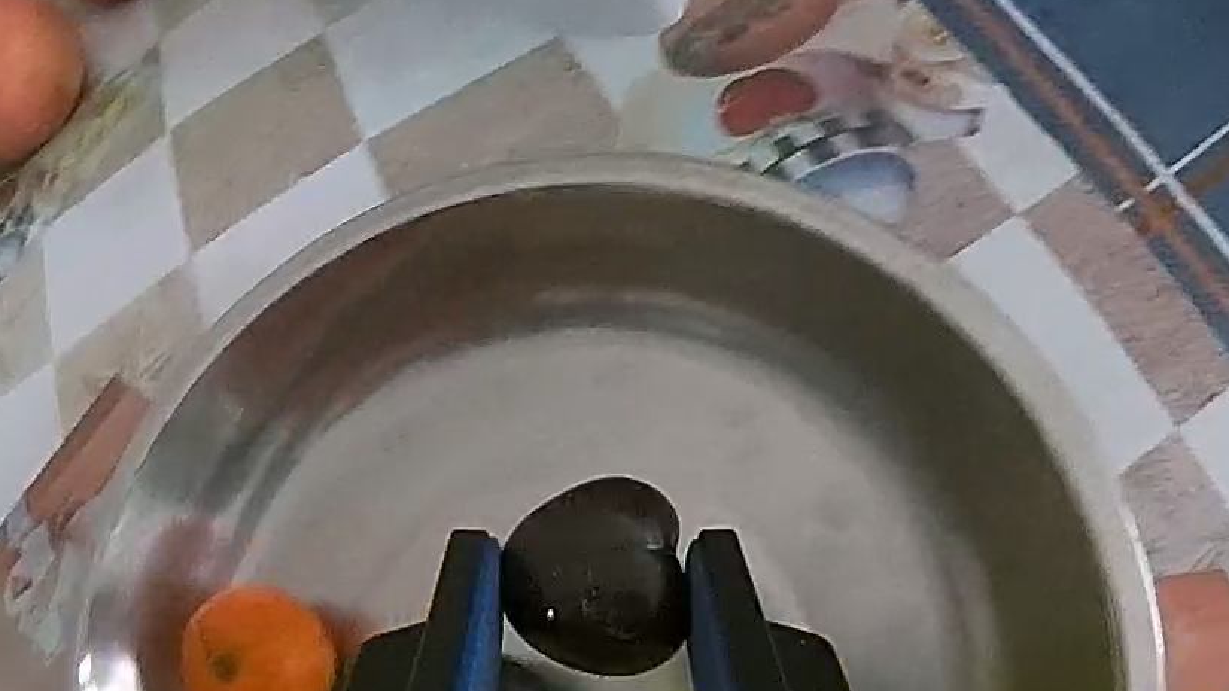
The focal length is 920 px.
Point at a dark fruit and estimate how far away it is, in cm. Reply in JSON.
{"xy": [595, 588], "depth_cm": 11.3}
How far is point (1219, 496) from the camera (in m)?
0.152
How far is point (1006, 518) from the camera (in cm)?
15.3
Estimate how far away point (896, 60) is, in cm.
21.7
